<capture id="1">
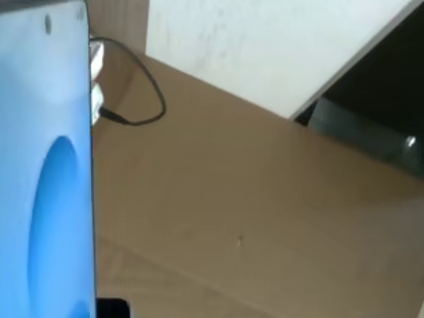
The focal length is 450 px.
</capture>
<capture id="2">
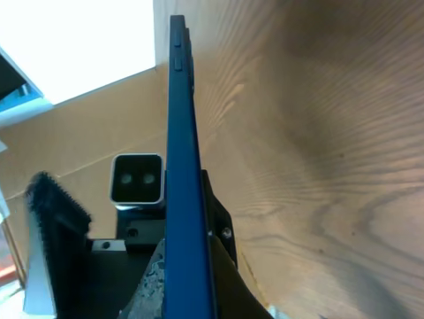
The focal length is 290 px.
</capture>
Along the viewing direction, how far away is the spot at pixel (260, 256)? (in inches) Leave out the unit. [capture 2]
26.6

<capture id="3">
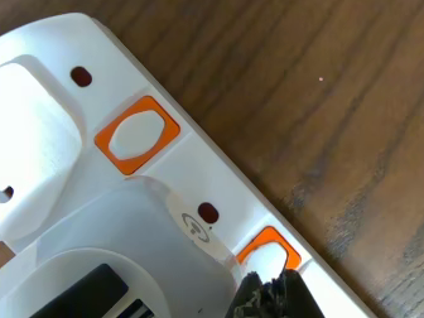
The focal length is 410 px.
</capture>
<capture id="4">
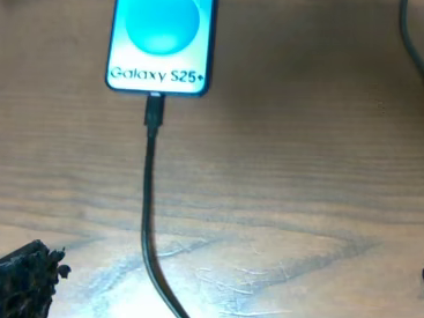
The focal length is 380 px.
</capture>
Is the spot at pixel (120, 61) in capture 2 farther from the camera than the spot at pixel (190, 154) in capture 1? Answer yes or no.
no

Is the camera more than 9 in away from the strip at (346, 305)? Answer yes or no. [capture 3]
no

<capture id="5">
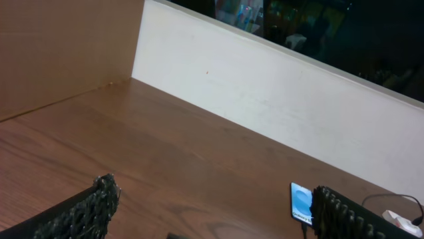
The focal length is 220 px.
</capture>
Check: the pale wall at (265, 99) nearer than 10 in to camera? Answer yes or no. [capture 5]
no

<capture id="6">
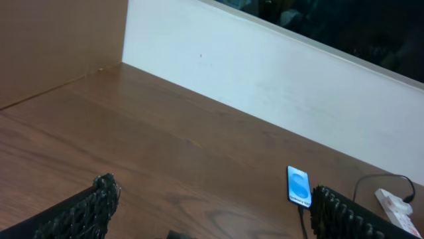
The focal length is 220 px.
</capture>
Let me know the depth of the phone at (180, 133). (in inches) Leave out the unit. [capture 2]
3.5

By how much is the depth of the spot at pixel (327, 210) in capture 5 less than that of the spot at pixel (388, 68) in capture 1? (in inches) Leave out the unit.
62.6

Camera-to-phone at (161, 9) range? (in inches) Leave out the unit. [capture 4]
10.8

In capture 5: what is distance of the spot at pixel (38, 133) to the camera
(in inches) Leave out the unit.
21.9

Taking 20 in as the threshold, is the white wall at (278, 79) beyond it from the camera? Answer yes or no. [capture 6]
yes

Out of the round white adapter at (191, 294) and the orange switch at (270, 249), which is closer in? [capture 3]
round white adapter

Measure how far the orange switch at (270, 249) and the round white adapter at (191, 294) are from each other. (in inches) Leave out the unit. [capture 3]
1.6

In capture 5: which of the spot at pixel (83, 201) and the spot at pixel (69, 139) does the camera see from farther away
spot at pixel (69, 139)

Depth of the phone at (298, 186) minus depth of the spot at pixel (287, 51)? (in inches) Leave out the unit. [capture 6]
-6.1

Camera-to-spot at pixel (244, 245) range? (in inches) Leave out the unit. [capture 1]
37.0

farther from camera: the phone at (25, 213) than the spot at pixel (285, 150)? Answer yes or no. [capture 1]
no

